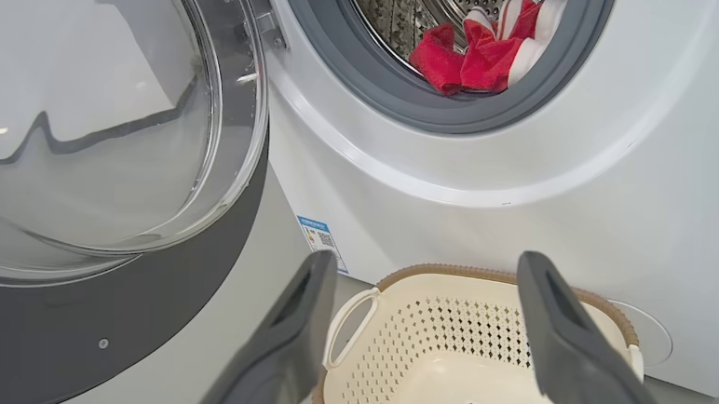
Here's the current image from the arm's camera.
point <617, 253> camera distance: 0.397 m
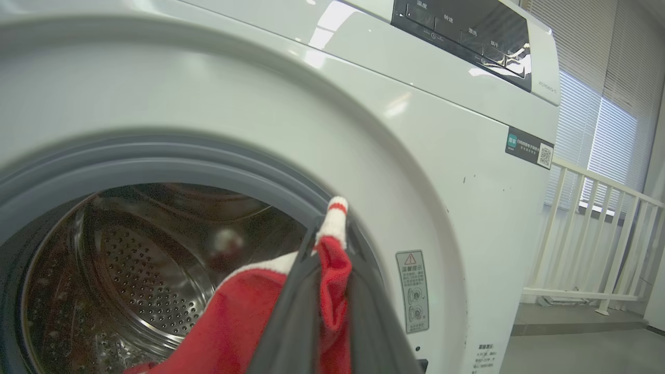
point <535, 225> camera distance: 0.209 m
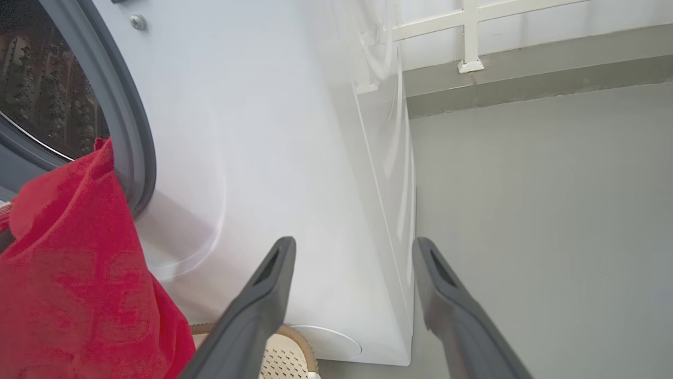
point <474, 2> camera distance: 0.774 m
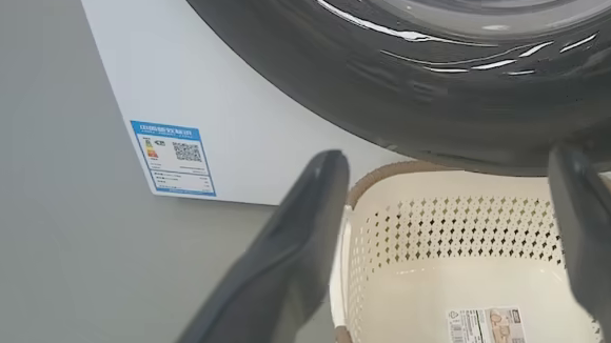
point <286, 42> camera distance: 0.395 m
